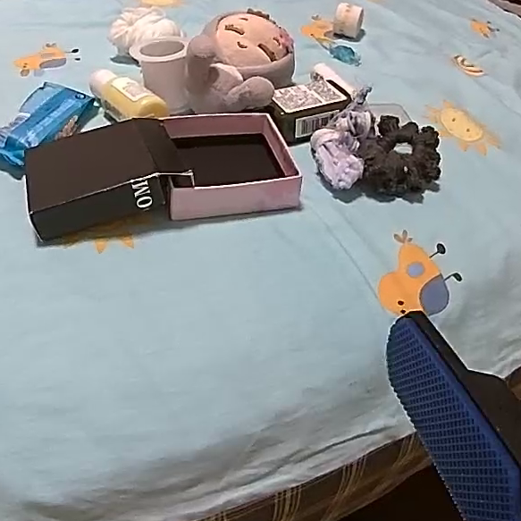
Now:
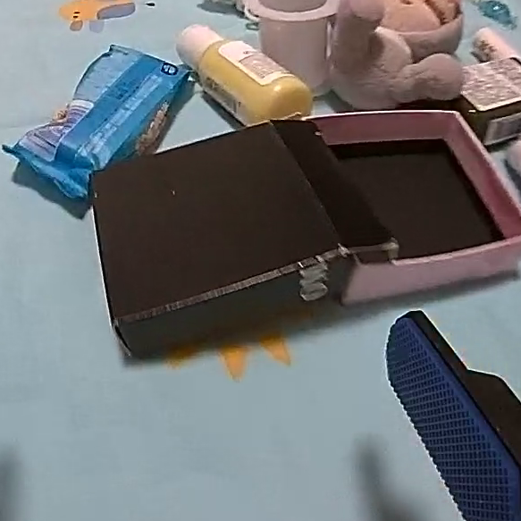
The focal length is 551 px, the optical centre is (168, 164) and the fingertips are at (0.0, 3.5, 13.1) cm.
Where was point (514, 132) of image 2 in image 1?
[317, 126]
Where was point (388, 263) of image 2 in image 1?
[191, 187]
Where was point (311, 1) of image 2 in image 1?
[174, 49]
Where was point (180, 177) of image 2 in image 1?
[74, 147]
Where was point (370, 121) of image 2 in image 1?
[205, 120]
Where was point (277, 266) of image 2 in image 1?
[119, 182]
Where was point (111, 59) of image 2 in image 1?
[44, 90]
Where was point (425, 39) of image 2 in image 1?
[258, 71]
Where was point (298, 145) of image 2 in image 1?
[146, 129]
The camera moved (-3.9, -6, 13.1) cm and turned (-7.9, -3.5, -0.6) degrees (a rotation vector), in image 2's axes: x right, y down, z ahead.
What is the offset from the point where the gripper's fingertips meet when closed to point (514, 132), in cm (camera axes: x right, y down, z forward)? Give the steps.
Match in image 1: (317, 126)
Lens distortion: too large to triangulate
Depth ≈ 23.4 cm
Right of the camera ≈ 17.2 cm
Down from the camera ≈ -1.6 cm
Offset = (right, down, depth) - fingertips = (17.2, -1.6, 23.4) - (0.0, 3.5, 13.1) = (17.2, -5.1, 10.3) cm
Would the fingertips close on that exact spot? no
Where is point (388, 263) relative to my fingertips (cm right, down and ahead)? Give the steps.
Match in image 1: (191, 187)
Lens distortion: too large to triangulate
Depth ≈ 16.5 cm
Right of the camera ≈ 7.1 cm
Down from the camera ≈ 3.2 cm
Offset = (right, down, depth) - fingertips = (7.1, 3.2, 16.5) - (0.0, 3.5, 13.1) = (7.1, -0.3, 3.4) cm
Would the fingertips close on that exact spot? no
